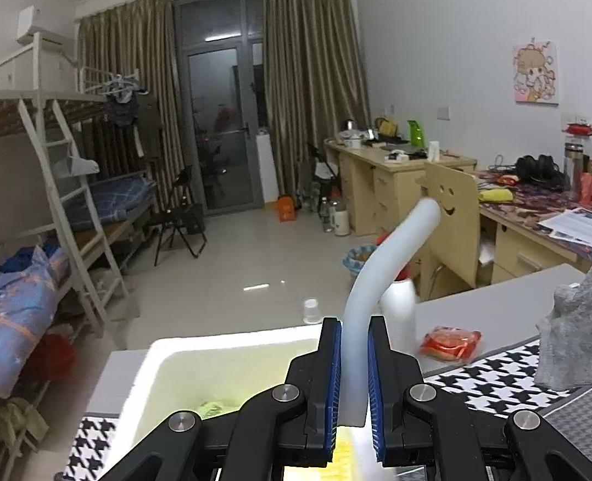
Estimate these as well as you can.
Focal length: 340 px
Input: Measure point (482,120) to the houndstooth mat at (487,385), straight line. I need it in m. Round it.
Output: about 1.8 m
Input: Report the depth value at point (447,245). I need it in m. Round it.
Output: about 1.3 m
Input: What distance is the houndstooth mat at (487,385) from the camera at in m? Round it.
Output: about 0.3 m
Input: What is the distance between the white foam strip at (385,264) and the white foam box at (168,368), measured point to point in m? Round it.
Output: about 0.2 m
Input: In this image, is the white foam strip at (385,264) over 0.09 m away from the camera?
Output: yes
Input: If you measured straight from point (447,245) to point (179,40) with a ruler, what would you get in m? Round it.
Output: about 3.6 m
Input: quick q: point (214,269) farther from cam than the white foam box at (168,368)?
Output: yes
Input: Straight-line distance, point (154,124) to point (214,269) in m? Round it.
Output: about 1.8 m
